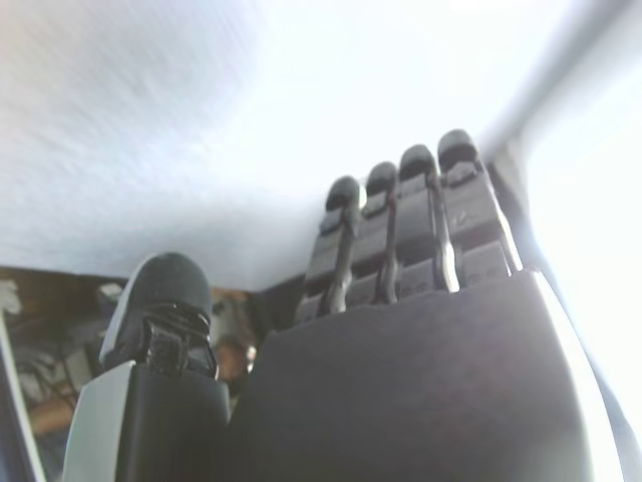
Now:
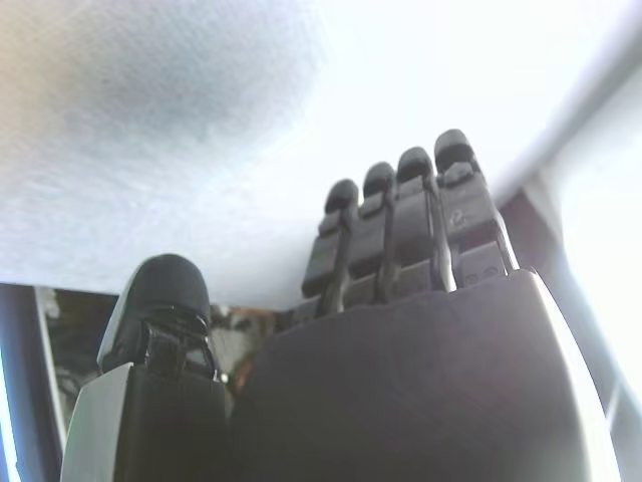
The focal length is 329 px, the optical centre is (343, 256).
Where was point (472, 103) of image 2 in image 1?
[436, 63]
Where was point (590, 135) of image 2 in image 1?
[555, 104]
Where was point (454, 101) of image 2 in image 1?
[417, 60]
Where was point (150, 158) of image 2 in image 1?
[84, 113]
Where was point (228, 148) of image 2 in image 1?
[171, 103]
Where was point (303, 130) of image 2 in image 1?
[255, 84]
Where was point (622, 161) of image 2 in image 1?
[585, 130]
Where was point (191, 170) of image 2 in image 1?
[132, 128]
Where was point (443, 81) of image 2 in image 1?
[404, 36]
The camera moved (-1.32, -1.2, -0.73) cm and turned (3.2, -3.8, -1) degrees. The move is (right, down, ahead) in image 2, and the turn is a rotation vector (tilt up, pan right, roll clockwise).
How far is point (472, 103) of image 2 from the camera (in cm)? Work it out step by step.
Match in image 1: (436, 63)
Lens distortion: small
Without the rotation = (436, 63) rotated by (-3.2, 3.8, 1) degrees = (460, 85)
Shift in y = 85 − 103 = -18 px
Pixels from centre = 85 − 256 = -171 px
Depth = (focal length × move down − pixels from centre × move ahead) / shift = (329 × (-1.2) − (-171) × (-0.73)) / (-18) = (-394.8 − 124.83) / (-18) = -519.63 / (-18) = 28.9 cm
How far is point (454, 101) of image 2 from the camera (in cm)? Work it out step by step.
Match in image 1: (417, 60)
Lens distortion: small
Without the rotation = (417, 60) rotated by (-3.2, 3.8, 1) degrees = (441, 82)
Shift in y = 82 − 101 = -19 px
Pixels from centre = 82 − 256 = -174 px
Depth = (focal length × move down − pixels from centre × move ahead) / shift = (329 × (-1.2) − (-174) × (-0.73)) / (-19) = (-394.8 − 127.02) / (-19) = -521.82 / (-19) = 27.5 cm
